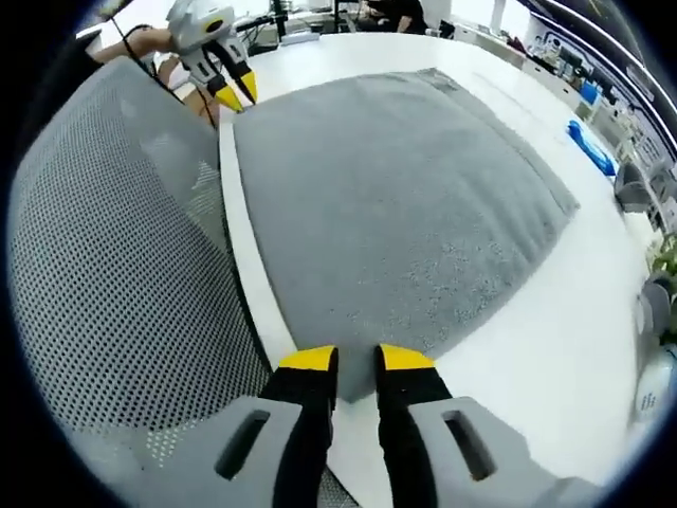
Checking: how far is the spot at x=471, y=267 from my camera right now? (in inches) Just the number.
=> 5.8
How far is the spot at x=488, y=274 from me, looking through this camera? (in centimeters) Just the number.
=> 14.4
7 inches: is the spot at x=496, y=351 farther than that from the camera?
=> no
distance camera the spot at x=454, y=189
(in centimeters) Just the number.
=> 17.6
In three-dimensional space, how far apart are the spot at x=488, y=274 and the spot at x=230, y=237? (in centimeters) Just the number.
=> 20.3
